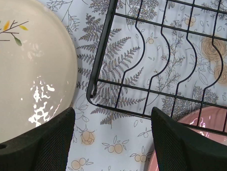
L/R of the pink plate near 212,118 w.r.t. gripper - Right
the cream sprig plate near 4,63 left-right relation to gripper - Left
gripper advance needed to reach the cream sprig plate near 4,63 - 10.7 cm
